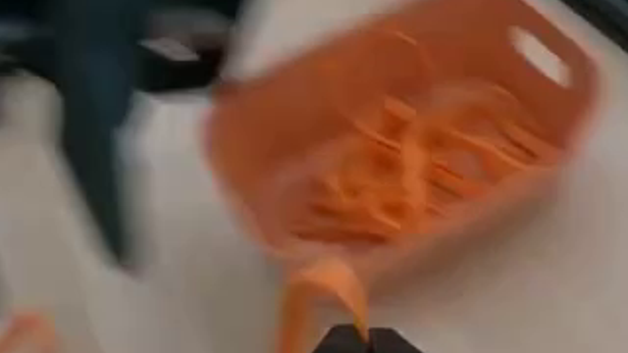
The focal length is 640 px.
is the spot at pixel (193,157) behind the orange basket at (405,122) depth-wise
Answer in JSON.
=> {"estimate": true}
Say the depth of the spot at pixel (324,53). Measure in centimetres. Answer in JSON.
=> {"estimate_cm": 29.4}
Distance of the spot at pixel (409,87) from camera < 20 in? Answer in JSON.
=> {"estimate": true}
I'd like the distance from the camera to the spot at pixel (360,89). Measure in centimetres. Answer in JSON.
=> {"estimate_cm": 30.5}
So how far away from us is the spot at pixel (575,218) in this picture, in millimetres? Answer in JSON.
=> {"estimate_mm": 280}
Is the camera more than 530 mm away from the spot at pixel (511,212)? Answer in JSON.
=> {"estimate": false}
